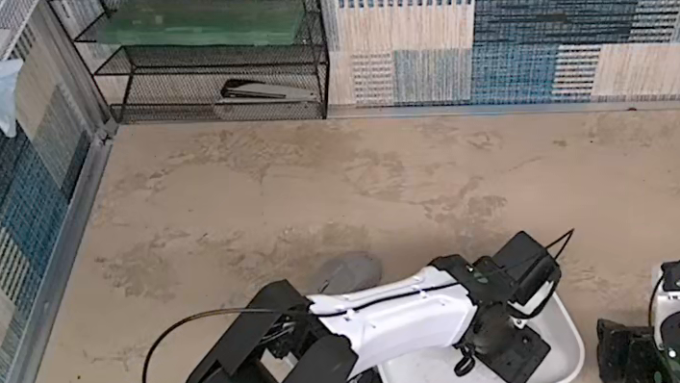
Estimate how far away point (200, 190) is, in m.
1.145
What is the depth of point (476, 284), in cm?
70.1
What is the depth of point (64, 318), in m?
0.996
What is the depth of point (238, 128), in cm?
121.0
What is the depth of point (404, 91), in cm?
124.1
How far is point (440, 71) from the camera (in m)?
1.216
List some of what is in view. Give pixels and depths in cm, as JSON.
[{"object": "black wire shelf rack", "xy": [194, 6], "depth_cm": 109.3}, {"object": "green sheet on shelf", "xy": [124, 22], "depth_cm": 101.3}, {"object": "black stapler on shelf", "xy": [233, 86], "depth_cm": 112.5}]
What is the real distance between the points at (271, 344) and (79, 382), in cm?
51.4
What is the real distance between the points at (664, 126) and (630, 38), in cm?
15.7
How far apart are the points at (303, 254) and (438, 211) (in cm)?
21.0
